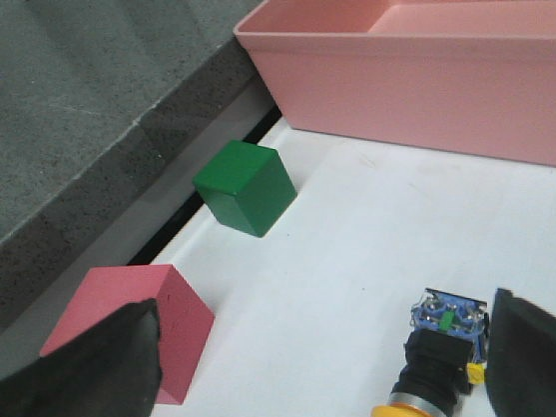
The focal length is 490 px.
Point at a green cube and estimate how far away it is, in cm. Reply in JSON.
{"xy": [245, 185], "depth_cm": 34.0}
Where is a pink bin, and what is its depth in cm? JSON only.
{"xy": [524, 80], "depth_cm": 28.0}
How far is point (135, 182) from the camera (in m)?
0.35
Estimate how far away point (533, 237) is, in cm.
29.5
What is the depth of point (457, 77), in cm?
30.3
